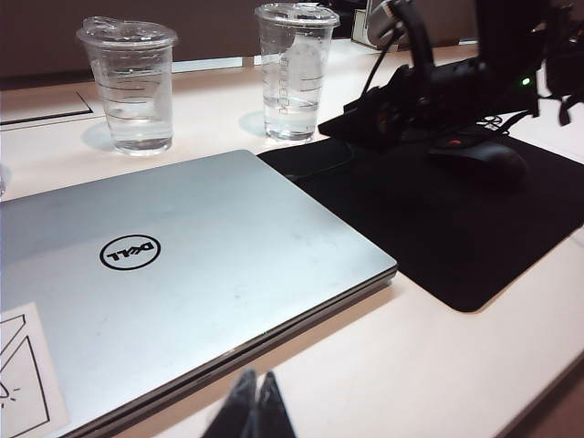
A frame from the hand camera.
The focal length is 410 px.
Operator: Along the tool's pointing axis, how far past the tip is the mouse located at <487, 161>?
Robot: Around 375 millimetres
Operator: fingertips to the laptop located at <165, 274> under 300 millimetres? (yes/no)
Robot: Yes
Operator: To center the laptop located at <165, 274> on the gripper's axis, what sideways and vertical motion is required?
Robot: Left by 84 millimetres, then down by 90 millimetres
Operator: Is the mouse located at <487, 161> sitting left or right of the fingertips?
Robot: Right
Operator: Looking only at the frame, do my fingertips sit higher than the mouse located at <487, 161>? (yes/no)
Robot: No
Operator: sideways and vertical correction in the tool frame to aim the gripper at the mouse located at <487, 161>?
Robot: Right by 215 millimetres, then down by 89 millimetres
